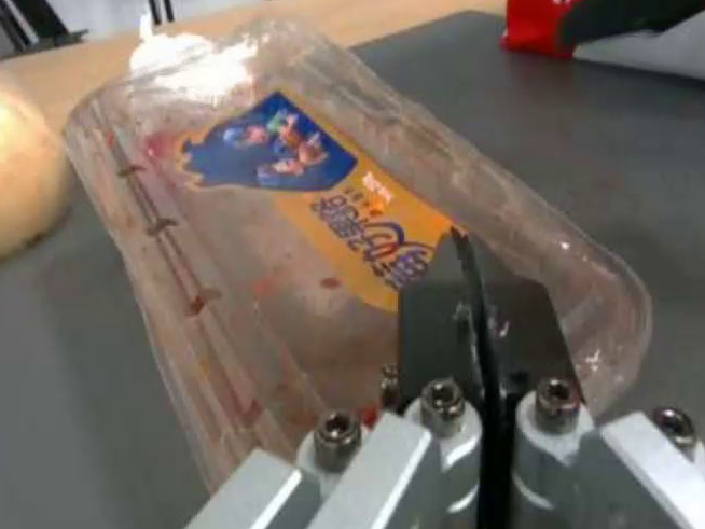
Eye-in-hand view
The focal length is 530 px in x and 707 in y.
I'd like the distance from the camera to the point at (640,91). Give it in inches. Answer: 12.7 in
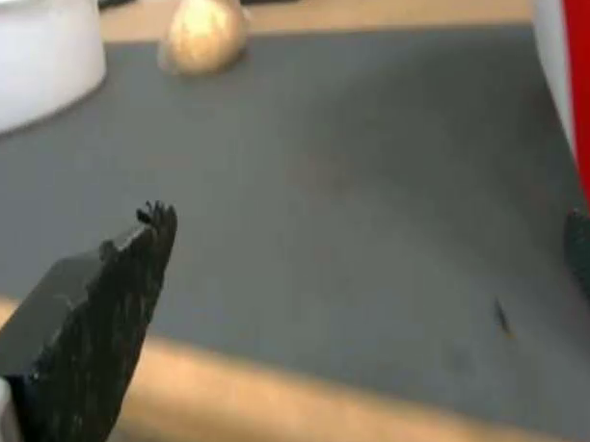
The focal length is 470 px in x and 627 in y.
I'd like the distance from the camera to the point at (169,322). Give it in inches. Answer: 9.5 in
